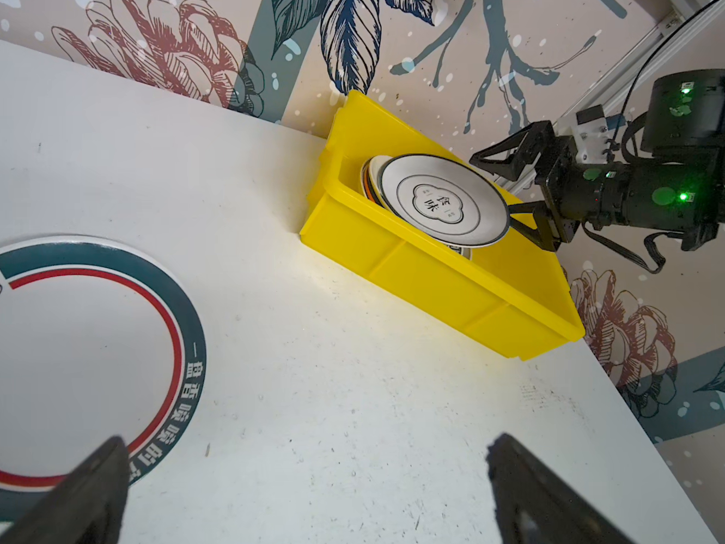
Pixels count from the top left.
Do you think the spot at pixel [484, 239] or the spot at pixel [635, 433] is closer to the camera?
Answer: Going with the spot at pixel [484, 239].
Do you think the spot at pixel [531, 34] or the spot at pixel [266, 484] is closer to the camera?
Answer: Going with the spot at pixel [266, 484].
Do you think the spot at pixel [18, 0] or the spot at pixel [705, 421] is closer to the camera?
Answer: Going with the spot at pixel [18, 0].
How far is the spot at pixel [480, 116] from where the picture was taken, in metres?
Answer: 0.728 metres or so.
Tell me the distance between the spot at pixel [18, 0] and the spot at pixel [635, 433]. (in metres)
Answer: approx 0.965 metres
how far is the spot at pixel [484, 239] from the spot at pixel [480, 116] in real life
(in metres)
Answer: Roughly 0.326 metres.
